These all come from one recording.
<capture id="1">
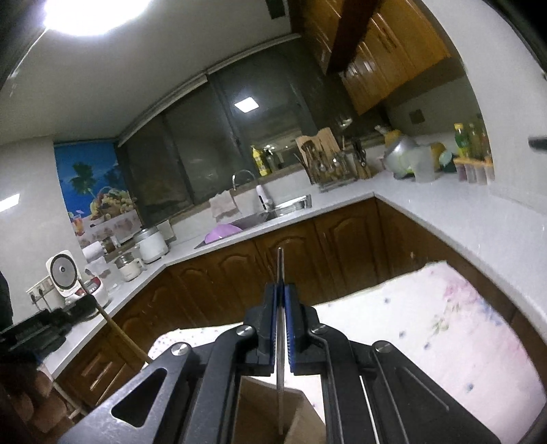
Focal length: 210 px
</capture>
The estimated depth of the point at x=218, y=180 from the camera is six feet.
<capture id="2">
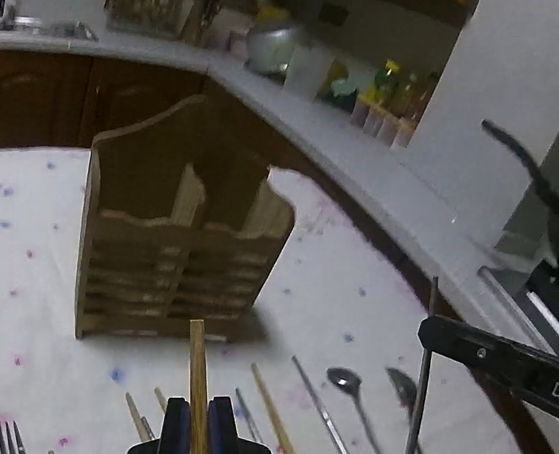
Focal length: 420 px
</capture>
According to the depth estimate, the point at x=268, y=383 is one foot from the camera.
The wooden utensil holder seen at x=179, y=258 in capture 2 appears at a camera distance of one foot.
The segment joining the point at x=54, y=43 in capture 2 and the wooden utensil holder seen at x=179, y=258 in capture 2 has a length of three feet.
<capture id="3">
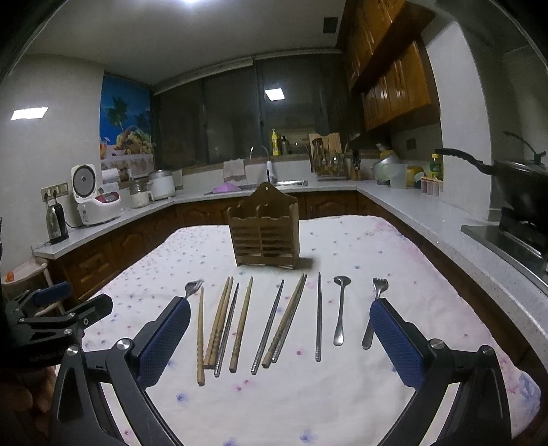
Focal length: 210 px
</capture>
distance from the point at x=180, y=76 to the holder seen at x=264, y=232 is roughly nine feet
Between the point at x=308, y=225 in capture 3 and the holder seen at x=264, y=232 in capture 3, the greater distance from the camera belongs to the point at x=308, y=225 in capture 3.
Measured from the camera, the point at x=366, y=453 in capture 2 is one foot away.
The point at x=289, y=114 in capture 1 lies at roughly five feet from the camera.
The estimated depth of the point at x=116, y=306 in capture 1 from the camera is three feet.
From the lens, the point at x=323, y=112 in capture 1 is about five feet away.
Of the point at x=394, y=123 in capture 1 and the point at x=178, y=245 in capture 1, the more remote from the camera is the point at x=178, y=245 in capture 1.
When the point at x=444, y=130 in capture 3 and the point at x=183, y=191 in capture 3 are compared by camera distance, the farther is the point at x=183, y=191 in capture 3.
